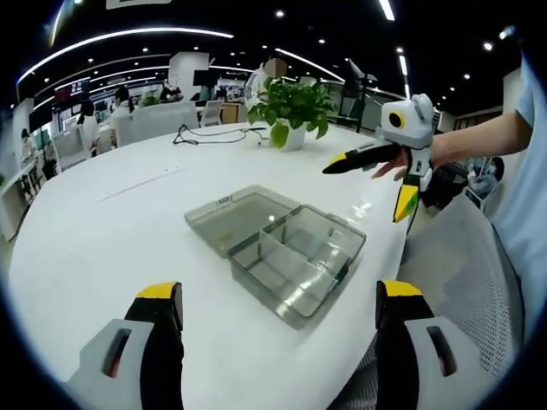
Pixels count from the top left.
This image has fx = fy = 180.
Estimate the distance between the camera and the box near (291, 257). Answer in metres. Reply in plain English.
0.213 metres, roughly.

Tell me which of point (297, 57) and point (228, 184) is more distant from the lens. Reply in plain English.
Point (297, 57), I'd say.

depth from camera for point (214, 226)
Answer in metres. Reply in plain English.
0.260 metres or so.

